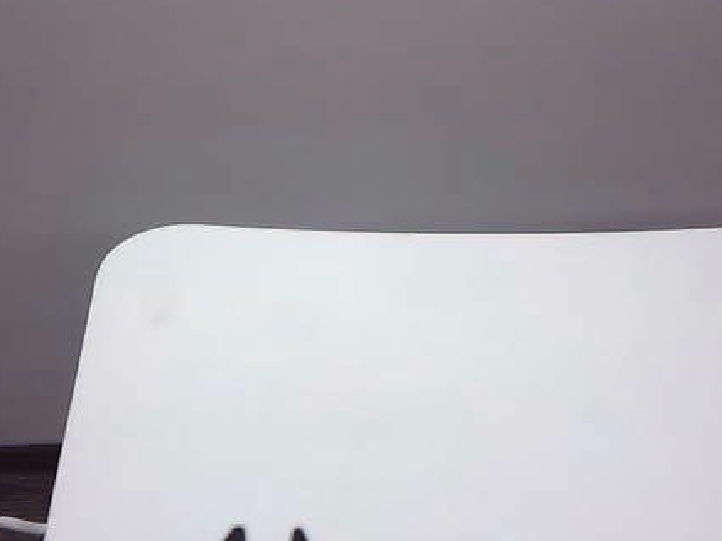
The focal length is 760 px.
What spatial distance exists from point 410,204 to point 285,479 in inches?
22.34

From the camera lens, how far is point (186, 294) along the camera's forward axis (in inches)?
17.28

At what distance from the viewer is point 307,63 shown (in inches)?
29.38

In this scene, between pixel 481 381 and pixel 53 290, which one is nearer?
pixel 481 381

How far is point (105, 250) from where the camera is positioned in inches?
34.66

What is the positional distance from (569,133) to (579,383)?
49.2 centimetres

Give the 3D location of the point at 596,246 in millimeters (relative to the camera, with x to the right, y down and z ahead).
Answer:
(150, -15, 495)

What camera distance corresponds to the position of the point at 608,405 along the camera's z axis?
0.393 meters

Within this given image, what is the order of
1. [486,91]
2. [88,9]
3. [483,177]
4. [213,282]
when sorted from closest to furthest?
[213,282]
[88,9]
[486,91]
[483,177]

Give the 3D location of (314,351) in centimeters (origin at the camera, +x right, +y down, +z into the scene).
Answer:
(-2.5, 4.3, 41.0)

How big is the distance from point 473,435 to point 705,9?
1.896ft

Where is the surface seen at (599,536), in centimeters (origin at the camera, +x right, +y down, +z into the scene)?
(10.2, 11.4, 33.5)

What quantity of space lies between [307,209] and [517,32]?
0.295 metres

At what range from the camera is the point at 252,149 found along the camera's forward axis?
806 mm

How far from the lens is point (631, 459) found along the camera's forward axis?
36.7 centimetres

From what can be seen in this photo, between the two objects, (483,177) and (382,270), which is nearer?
(382,270)

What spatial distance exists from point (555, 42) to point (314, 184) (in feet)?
0.951

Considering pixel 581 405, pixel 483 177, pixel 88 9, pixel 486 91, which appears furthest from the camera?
pixel 483 177

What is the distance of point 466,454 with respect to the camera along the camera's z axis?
36.5 centimetres

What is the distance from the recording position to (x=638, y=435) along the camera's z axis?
37.9cm

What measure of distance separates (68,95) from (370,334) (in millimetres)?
481

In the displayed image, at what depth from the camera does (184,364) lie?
0.397 m

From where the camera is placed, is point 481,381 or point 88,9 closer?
point 481,381
